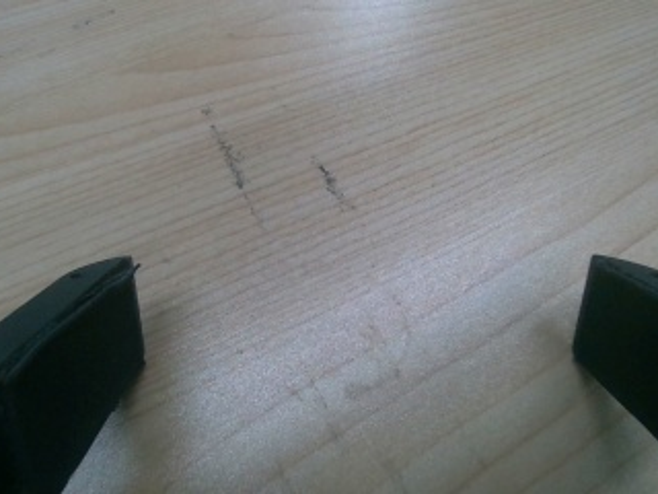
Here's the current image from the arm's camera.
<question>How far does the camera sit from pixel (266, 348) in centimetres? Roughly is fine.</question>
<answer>10</answer>
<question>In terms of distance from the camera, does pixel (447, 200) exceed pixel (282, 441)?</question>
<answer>yes</answer>
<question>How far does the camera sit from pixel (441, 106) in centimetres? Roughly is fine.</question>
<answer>13</answer>
